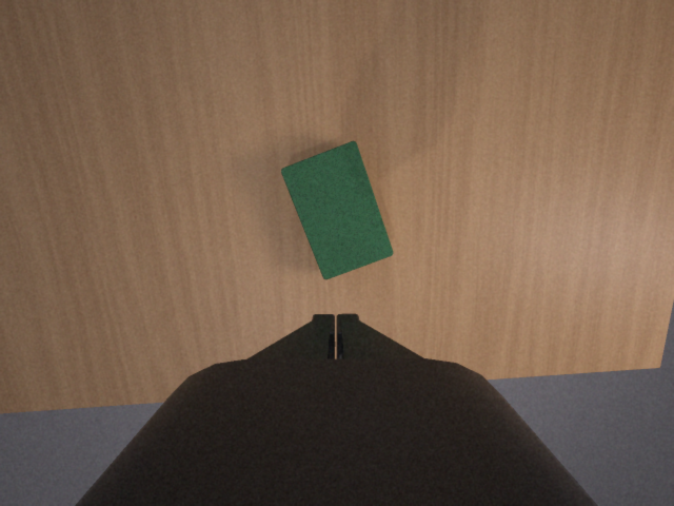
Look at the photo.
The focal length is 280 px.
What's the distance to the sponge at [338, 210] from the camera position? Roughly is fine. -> 10 inches.
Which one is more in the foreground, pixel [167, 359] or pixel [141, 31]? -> Pixel [141, 31].
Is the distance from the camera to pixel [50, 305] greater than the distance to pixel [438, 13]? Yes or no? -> Yes.
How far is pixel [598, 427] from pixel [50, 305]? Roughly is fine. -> 77 inches.
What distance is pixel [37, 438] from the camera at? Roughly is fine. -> 47 inches.
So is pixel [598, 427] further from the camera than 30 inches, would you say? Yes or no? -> Yes.
